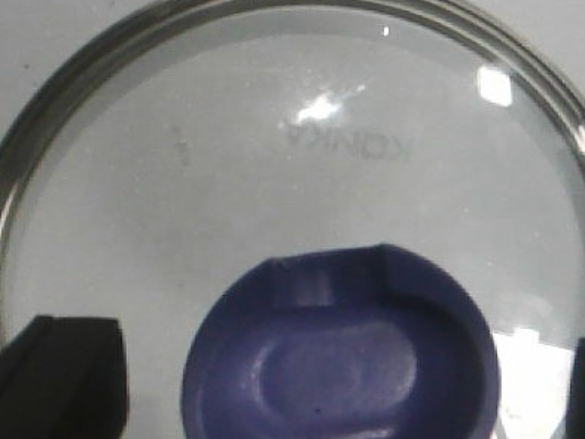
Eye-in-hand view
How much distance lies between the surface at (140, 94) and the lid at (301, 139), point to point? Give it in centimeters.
4.2 cm
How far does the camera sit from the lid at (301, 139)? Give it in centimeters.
19.3 cm
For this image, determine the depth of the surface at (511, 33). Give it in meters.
0.189 m
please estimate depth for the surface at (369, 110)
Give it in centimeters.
19.3 cm
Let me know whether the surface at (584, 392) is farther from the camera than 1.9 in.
yes
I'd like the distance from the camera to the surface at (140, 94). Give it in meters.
0.190 m
